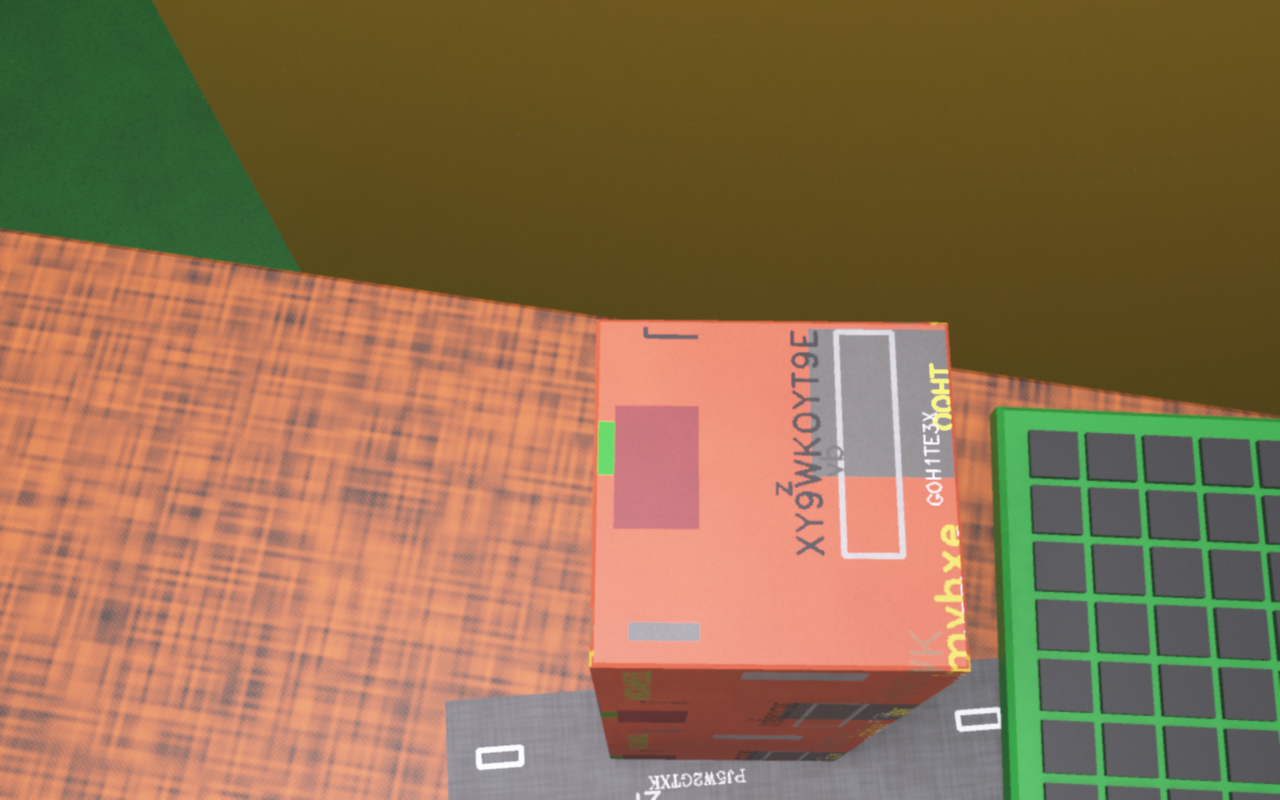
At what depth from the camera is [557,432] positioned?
48.9cm

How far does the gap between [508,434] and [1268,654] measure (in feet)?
0.844

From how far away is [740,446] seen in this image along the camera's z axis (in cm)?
27.8

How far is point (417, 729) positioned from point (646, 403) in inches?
8.56

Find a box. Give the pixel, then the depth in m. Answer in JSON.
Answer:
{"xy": [772, 535], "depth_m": 0.272}

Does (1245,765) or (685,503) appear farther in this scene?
(1245,765)

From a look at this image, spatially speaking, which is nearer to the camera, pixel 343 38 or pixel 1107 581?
pixel 1107 581

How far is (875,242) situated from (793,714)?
1.854 ft

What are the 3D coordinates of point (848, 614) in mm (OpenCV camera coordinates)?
(39, 41, 267)

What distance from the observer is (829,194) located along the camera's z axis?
0.813 metres

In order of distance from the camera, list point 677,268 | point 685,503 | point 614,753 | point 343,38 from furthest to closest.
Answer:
point 677,268, point 343,38, point 614,753, point 685,503

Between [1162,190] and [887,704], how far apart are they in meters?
0.523

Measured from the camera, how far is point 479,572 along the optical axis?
1.553 ft

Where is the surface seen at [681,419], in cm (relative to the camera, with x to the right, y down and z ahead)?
(0.8, 0.4, 28.0)

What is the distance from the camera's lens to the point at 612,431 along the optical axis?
279mm

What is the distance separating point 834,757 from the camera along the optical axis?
43.8 cm

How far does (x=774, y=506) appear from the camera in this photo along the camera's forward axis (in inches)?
10.80

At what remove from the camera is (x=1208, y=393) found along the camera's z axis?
3.278 ft
